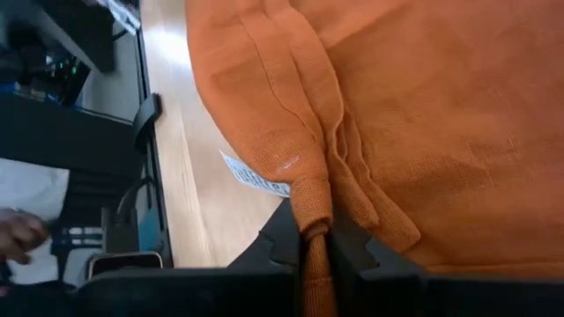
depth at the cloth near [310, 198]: 8.9 cm.
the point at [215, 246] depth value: 17.4 cm.
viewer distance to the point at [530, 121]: 8.5 cm.
